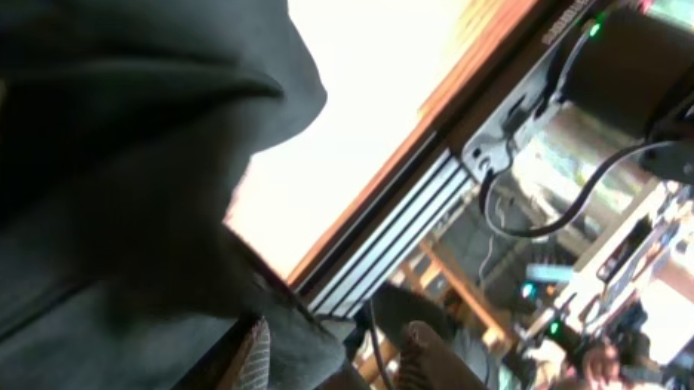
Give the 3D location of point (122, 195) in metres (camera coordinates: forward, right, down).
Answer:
(0.135, -0.064, 0.000)

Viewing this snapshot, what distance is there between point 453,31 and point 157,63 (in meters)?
0.158

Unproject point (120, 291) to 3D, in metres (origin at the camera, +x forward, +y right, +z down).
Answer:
(0.149, -0.070, 0.030)

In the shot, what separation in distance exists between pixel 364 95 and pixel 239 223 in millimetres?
84

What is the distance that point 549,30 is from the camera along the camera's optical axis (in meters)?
0.256

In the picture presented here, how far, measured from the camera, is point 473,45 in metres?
0.254

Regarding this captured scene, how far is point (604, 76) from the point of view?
0.247m

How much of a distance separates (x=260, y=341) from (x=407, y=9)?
164 mm

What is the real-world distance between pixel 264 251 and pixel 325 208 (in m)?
0.040

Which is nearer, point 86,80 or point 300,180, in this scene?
point 86,80

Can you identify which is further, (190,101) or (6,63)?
(190,101)

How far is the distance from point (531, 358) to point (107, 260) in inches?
50.71

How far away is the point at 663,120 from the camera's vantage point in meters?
0.219

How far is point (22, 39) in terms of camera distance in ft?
0.357

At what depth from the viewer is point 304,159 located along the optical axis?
0.229 metres

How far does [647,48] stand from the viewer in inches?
9.28

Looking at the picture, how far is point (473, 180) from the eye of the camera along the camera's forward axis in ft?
0.997

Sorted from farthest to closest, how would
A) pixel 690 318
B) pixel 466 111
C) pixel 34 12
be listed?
1. pixel 690 318
2. pixel 466 111
3. pixel 34 12

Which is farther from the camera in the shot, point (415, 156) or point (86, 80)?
point (415, 156)

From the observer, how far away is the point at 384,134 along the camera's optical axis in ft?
0.837

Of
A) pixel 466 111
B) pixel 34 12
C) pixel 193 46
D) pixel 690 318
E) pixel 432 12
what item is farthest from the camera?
pixel 690 318

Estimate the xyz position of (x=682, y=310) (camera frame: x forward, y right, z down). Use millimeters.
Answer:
(2396, 1638, 563)

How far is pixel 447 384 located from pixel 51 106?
116mm
